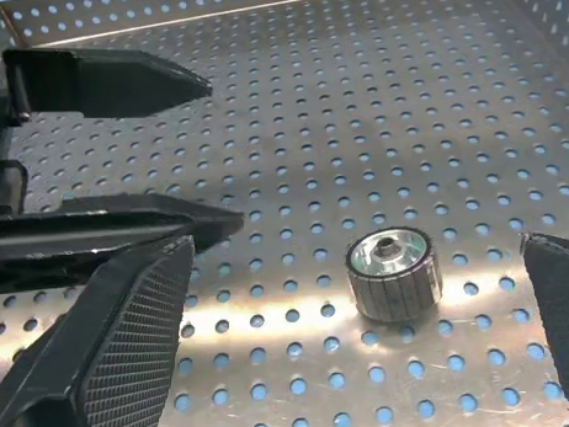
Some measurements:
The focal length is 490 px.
Could you tell me the width of the small round silver metal roller in cm? Reply in plain English.
The estimated width of the small round silver metal roller is 3.4 centimetres.

